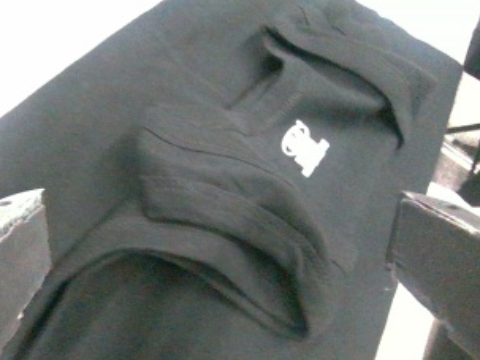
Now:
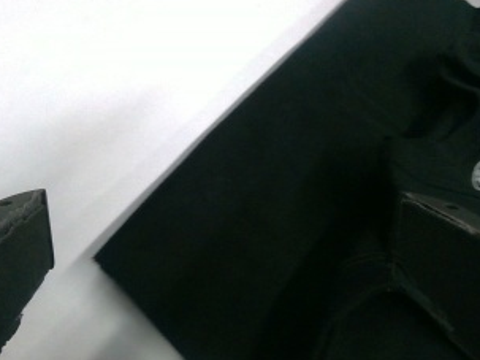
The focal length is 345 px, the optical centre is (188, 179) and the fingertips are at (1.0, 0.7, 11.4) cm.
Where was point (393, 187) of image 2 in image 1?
[144, 158]
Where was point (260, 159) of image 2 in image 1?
[50, 137]
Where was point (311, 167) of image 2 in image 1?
[110, 142]
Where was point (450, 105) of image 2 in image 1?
[269, 74]
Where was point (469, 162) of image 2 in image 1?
[277, 129]
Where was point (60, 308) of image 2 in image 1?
out of view
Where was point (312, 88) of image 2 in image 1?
[129, 66]
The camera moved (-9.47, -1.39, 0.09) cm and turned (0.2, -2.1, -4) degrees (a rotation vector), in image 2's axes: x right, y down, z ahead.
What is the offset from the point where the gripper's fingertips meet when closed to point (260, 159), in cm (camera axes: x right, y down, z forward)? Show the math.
Match in image 1: (50, 137)
Lens distortion: small
With the camera's turn undone = (50, 137) rotated by (-0.2, 2.1, 4) degrees = (68, 130)
Disparity in x = 68 − 260 = -192 px
Pixels from centre = 68 − 188 = -120 px
Depth = (focal length × move right − pixels from centre × move ahead) / disparity = (345 × (-9.47) − (-120) × 0.09) / (-192) = (-3267.15 − (-10.8)) / (-192) = -3256.35 / (-192) = 17.0 cm
Right of the camera = (x − centre x) × depth / focal length = (260 − 188) × 17.0 / 345 = 3.5 cm
Down from the camera = (y − centre y) × depth / focal length = (159 − 179) × 17.0 / 345 = -1.0 cm
From the fingertips = (right, down, depth) − fingertips = (3.5, -1.0, 17.0) − (1.0, 0.7, 11.4) = (2.5, -1.7, 5.6) cm
Between the fingers? no
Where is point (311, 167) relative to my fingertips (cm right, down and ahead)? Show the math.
Match in image 1: (110, 142)
Lens distortion: small
With the camera's turn undone = (110, 142) rotated by (-0.2, 2.1, 4) degrees = (126, 139)
Disparity in x = 126 − 311 = -185 px
Pixels from centre = 126 − 188 = -62 px
Depth = (focal length × move right − pixels from centre × move ahead) / disparity = (345 × (-9.47) − (-62) × 0.09) / (-185) = (-3267.15 − (-5.58)) / (-185) = -3261.57 / (-185) = 17.6 cm
Right of the camera = (x − centre x) × depth / focal length = (311 − 188) × 17.6 / 345 = 6.3 cm
Down from the camera = (y − centre y) × depth / focal length = (167 − 179) × 17.6 / 345 = -0.6 cm
From the fingertips = (right, down, depth) − fingertips = (6.3, -0.6, 17.6) − (1.0, 0.7, 11.4) = (5.3, -1.3, 6.2) cm
Between the fingers? no
